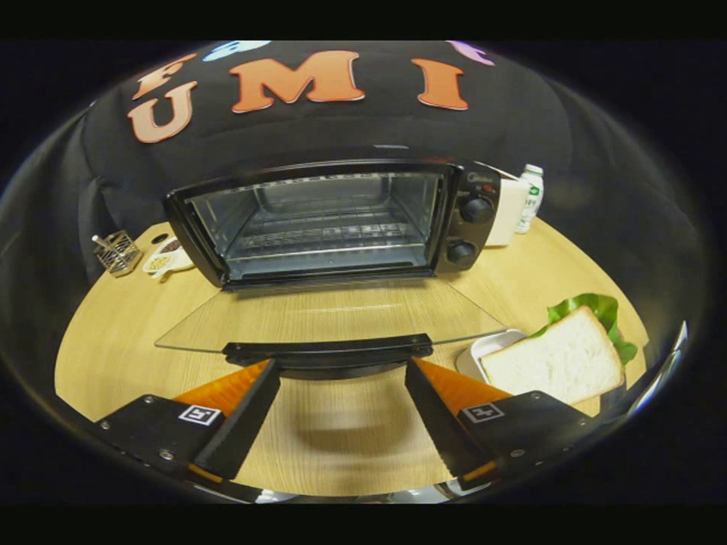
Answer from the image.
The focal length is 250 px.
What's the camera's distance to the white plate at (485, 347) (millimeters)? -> around 225 mm
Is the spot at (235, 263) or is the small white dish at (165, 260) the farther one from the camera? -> the small white dish at (165, 260)
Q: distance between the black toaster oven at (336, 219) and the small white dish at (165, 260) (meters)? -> around 0.38 m
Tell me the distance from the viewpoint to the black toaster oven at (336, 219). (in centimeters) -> around 42 cm
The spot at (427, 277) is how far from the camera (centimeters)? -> around 32 cm
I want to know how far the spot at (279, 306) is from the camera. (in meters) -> around 0.31 m
